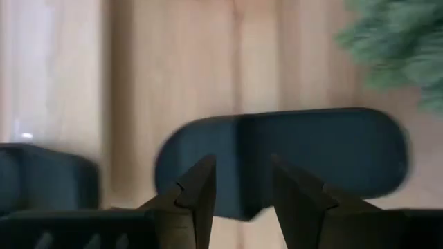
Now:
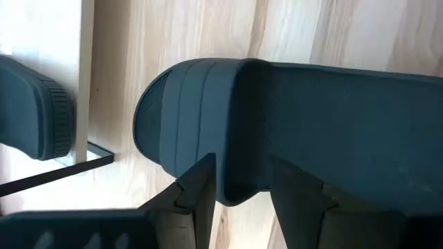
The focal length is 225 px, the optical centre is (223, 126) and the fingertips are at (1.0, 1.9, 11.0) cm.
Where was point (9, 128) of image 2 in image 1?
[36, 203]
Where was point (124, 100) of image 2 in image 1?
[138, 163]
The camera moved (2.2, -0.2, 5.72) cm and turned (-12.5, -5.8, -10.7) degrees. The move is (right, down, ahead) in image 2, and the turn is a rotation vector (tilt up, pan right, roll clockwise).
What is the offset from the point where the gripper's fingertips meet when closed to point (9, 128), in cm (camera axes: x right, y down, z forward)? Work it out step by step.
In image 1: (36, 203)
Lens distortion: small
Corrected for the turn = (36, 203) rotated by (12.5, 5.8, 10.7) degrees = (71, 118)
Shift in x = 71 - 9 = 62 px
Pixels from centre = 71 - 223 = -152 px
Depth = (focal length × move right - pixels from centre × move ahead) / shift = (225 × 2.2 - (-152) × 5.72) / 62 = (495 - (-869.44)) / 62 = 1364.44 / 62 = 22.0 cm
Right of the camera ≈ -21.2 cm
Down from the camera ≈ 0.2 cm
Offset = (right, down, depth) - fingertips = (-21.2, 0.2, 22.0) - (1.0, 1.9, 11.0) = (-22.2, -1.7, 11.0) cm
Between the fingers? no
